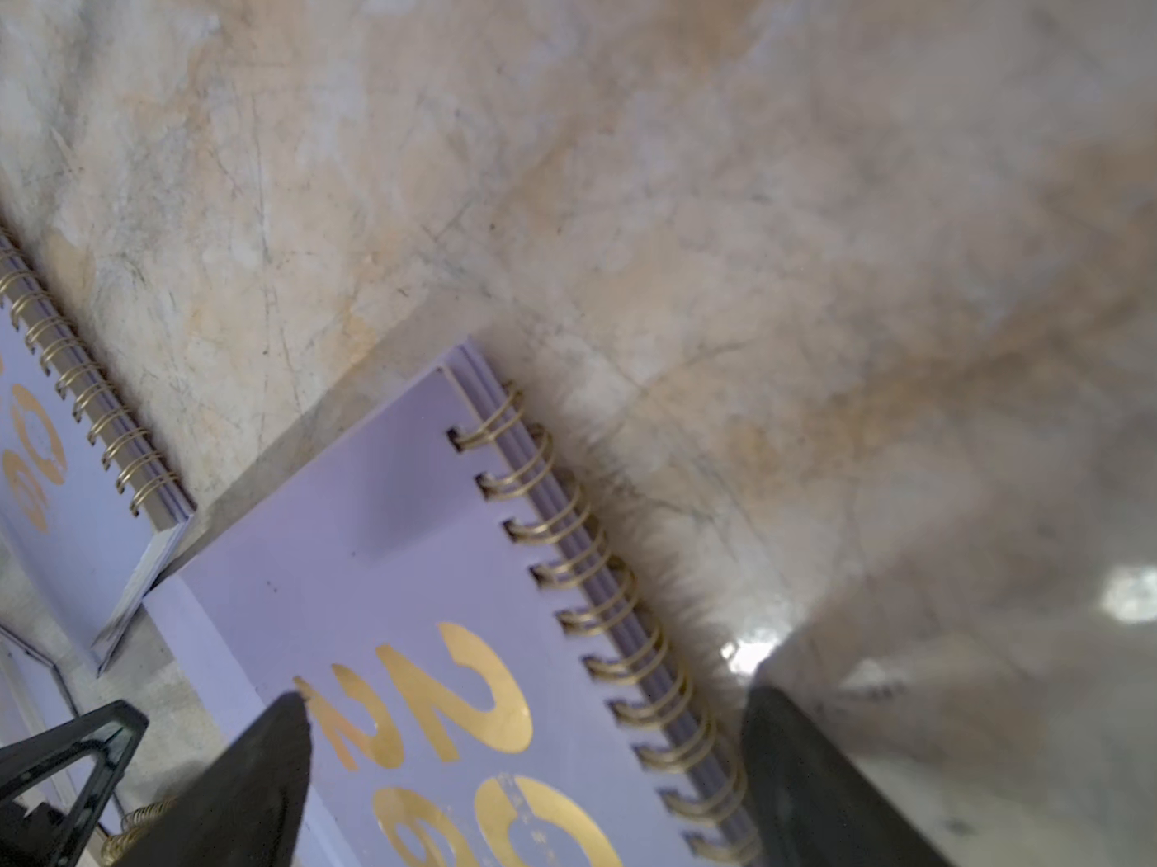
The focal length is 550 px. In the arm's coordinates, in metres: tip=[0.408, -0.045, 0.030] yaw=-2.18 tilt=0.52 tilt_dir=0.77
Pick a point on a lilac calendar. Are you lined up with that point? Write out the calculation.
Lilac calendar: at (440, 613)
Where the gripper would land: (551, 702)
Error right in the image ≈ -0.025 m
Error up in the image ≈ 0.009 m
Image right, in the arm's axes = (cos(yaw), sin(yaw)) = (cos(-2.18), sin(-2.18)) = (-0.572, -0.820)
Image up, in the arm's axes = (-sin(yaw), cos(yaw)) = (0.820, -0.572)
Move = error right × image right + error up × image up = -0.025 × (-0.572, -0.820) + 0.009 × (0.820, -0.572) = (0.022, 0.015) m
Goal = tip + move = (0.408, -0.045) + (0.022, 0.015) = (0.430, -0.030) m
Length of the move = √(0.022² + 0.015²) = 0.027 m
Lined up (within 0.02 m)? 0.027 ≥ 0.02, so no
